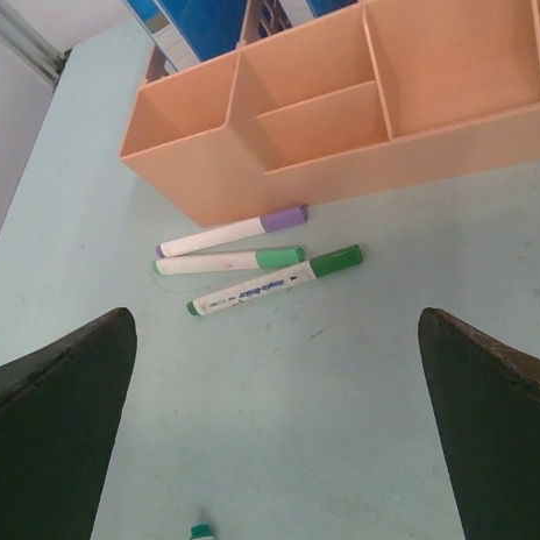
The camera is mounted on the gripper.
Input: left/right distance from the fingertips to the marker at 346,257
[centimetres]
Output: 4.2 to the right
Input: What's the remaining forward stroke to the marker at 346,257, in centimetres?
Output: 11.1
